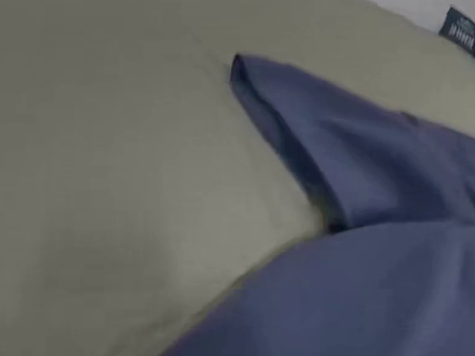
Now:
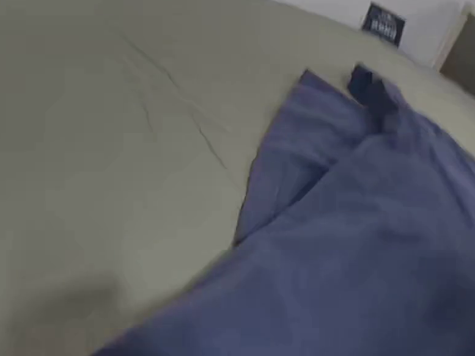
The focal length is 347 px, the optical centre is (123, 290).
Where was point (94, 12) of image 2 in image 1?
out of view
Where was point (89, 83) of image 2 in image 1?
[147, 125]
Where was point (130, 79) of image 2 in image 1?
[211, 118]
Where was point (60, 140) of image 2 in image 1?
[97, 266]
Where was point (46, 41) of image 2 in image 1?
[83, 40]
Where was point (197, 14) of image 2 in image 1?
[279, 7]
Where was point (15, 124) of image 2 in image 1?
[21, 219]
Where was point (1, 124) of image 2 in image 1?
out of view
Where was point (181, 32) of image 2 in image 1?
[268, 33]
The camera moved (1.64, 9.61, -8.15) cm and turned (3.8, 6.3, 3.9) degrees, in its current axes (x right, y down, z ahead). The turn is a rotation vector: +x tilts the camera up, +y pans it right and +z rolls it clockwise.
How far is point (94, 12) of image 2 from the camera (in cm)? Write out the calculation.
In image 1: out of view, so can't triangulate
Depth by eye ≈ 37.3 cm
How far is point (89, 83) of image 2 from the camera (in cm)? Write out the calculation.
In image 1: (147, 125)
Lens distortion: too large to triangulate
Depth by eye ≈ 24.9 cm
